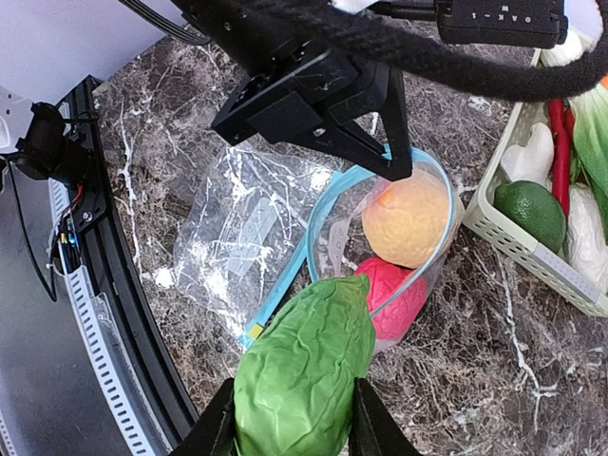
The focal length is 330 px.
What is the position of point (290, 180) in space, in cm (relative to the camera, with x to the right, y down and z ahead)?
(-0.5, -5.2, 34.8)

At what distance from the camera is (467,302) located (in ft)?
0.93

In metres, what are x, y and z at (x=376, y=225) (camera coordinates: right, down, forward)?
(0.059, -0.002, 0.232)

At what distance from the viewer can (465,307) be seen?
28.3cm

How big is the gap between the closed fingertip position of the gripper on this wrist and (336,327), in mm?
25

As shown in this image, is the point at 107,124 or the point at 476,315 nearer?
the point at 476,315

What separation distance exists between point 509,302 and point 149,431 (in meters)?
0.43

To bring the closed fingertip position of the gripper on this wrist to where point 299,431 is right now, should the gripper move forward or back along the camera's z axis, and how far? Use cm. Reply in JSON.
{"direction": "back", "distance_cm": 2.8}

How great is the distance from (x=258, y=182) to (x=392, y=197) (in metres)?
0.18

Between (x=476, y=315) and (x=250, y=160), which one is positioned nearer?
(x=476, y=315)

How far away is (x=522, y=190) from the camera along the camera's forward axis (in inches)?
9.32

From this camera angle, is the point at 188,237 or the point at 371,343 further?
the point at 188,237

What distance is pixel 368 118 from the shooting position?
1.139 ft

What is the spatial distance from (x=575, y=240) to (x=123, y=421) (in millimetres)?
548

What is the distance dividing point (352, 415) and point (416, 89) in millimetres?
364

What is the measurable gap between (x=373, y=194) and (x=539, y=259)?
0.14 m

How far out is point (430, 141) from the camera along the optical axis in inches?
12.85

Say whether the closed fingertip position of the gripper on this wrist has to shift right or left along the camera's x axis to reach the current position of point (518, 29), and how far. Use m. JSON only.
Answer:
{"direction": "right", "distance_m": 0.078}

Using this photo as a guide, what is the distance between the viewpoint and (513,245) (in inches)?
9.81

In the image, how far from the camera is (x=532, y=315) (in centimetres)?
26.3

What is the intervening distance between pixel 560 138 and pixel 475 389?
0.27 m

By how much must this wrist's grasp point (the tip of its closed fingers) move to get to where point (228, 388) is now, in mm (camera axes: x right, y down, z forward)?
(-20, -5, -8)

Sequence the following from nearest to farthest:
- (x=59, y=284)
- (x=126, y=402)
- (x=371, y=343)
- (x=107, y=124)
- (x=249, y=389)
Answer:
(x=249, y=389)
(x=371, y=343)
(x=126, y=402)
(x=59, y=284)
(x=107, y=124)

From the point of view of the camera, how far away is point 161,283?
353 millimetres

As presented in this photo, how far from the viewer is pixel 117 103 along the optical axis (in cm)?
44.3

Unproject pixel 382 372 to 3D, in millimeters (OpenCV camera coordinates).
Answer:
(84, 139, 285)

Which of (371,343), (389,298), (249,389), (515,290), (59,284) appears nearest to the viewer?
(249,389)
